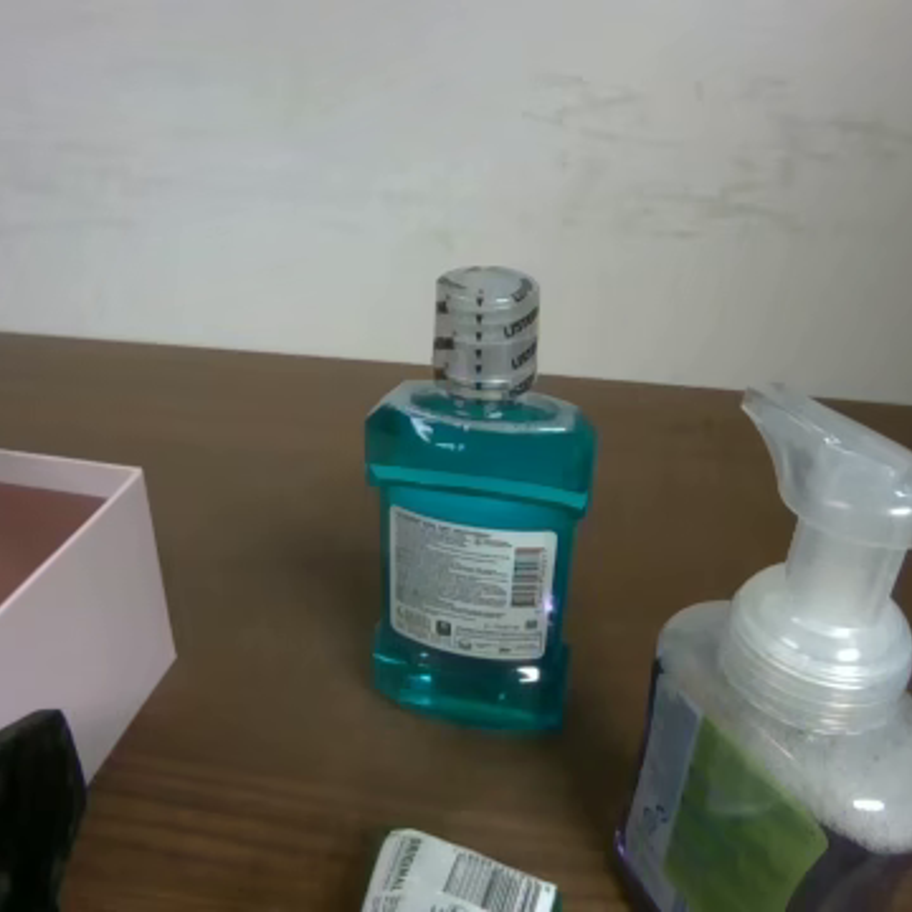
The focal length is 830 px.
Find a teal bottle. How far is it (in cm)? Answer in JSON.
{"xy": [477, 444], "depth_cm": 25.7}
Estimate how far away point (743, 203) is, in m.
0.55
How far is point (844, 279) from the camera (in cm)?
57.3
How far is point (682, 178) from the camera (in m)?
0.55
